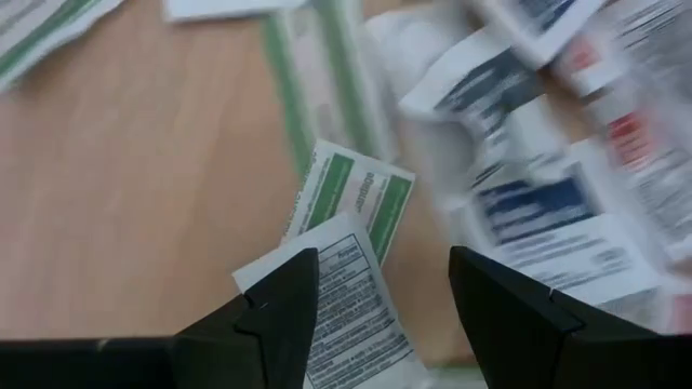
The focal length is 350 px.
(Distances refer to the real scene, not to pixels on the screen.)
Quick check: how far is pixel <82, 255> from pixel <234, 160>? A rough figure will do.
58 millimetres
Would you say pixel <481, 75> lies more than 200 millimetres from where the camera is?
No
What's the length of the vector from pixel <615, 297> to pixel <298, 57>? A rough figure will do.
125 millimetres
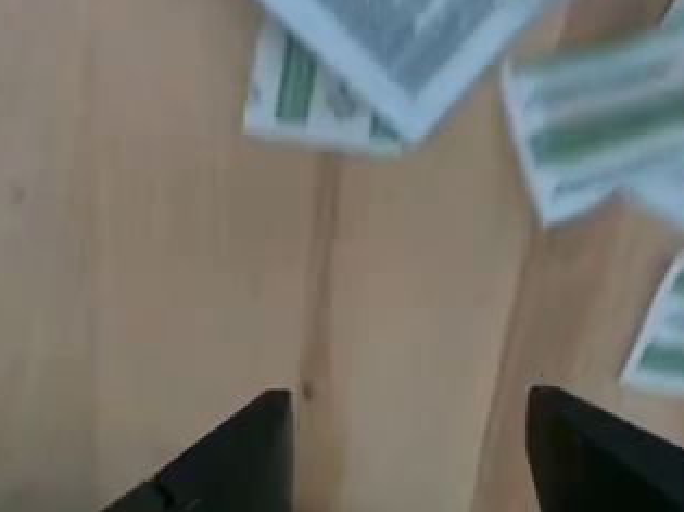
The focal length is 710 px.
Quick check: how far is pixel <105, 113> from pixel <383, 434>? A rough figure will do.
97 millimetres
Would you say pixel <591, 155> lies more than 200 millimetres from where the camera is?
No
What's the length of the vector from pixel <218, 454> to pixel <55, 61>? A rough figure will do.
96 millimetres
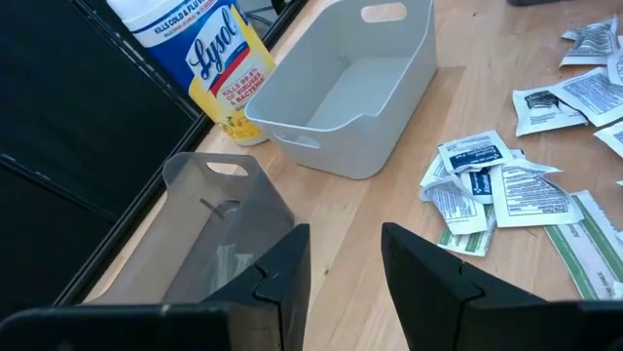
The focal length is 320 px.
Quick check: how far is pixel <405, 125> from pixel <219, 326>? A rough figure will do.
307 millimetres
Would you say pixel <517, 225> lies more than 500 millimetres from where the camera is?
No
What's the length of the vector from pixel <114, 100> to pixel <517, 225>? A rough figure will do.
2084 millimetres
